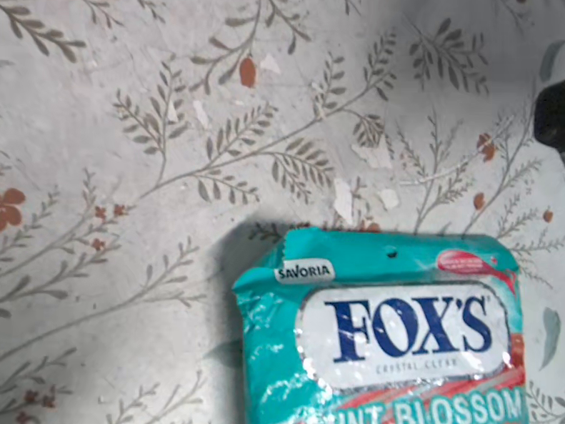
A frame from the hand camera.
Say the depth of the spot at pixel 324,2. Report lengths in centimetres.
Its depth is about 21.0cm.
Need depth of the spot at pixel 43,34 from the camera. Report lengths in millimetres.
It's roughly 144mm from the lens.
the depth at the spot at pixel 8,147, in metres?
It's roughly 0.134m from the lens.
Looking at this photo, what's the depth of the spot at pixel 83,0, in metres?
The spot at pixel 83,0 sits about 0.153m away.
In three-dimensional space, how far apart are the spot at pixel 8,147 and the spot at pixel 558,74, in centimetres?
I'd say 27.0cm.
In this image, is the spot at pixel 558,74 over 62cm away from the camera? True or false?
false
